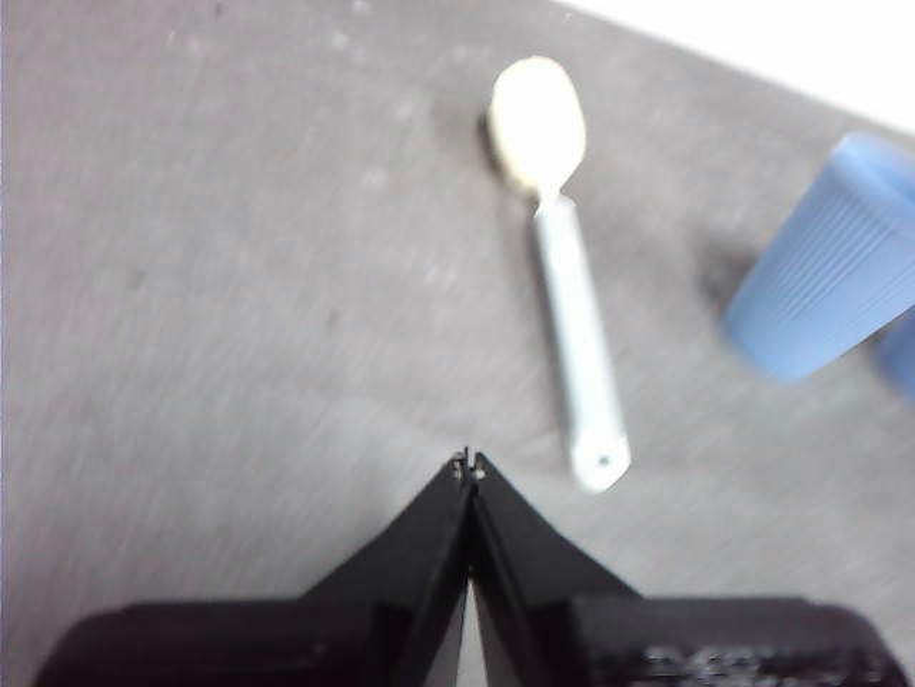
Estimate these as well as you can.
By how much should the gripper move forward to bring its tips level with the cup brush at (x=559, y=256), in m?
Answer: about 0.201 metres
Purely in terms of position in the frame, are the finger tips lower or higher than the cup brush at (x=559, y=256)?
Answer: lower
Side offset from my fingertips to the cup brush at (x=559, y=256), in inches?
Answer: 1.8 inches right
